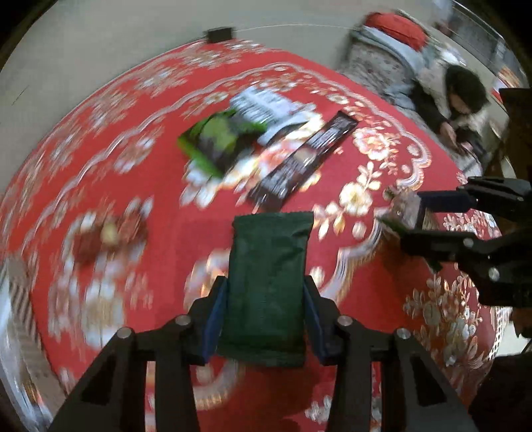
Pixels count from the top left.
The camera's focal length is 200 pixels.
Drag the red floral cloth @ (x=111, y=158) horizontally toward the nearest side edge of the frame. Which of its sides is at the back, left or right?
Right

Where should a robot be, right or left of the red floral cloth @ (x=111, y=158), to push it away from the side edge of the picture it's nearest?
Left

